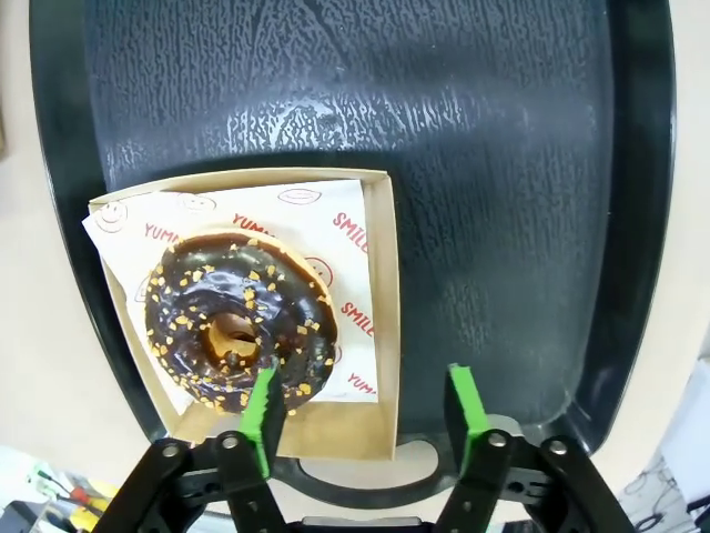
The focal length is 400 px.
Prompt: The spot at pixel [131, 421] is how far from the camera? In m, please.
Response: The camera is 0.258 m from the spot at pixel [131, 421].

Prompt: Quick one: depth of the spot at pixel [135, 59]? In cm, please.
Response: Roughly 14.9 cm.

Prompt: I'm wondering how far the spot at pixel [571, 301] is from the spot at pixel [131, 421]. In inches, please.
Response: I'd say 12.0 in.

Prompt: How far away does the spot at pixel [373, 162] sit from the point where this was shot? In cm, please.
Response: 16.3 cm, roughly.

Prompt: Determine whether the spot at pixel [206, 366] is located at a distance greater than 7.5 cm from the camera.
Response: Yes.

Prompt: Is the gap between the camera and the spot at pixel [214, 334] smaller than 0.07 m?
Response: No.

